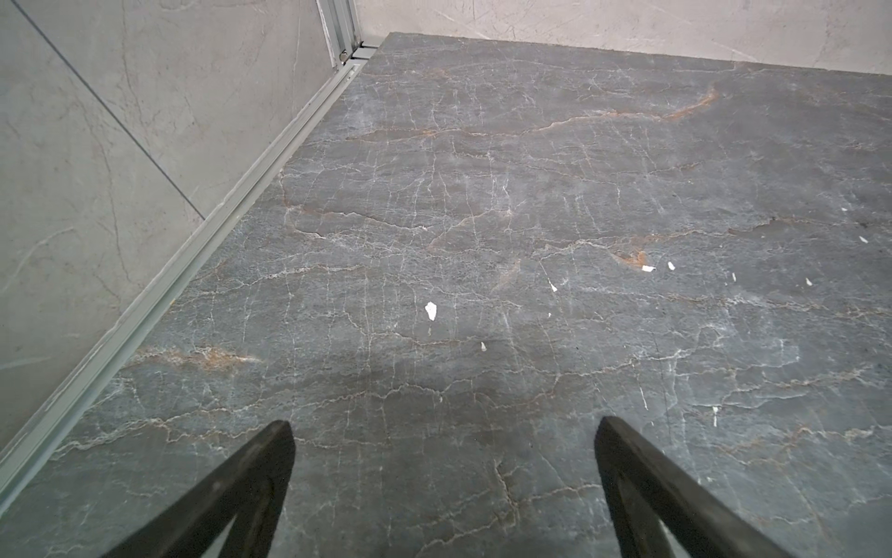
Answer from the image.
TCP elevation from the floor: 4.9 cm
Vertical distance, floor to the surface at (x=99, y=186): 2.3 cm
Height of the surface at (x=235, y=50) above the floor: 3.8 cm
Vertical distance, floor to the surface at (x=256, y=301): 0.0 cm
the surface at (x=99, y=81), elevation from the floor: 6.5 cm
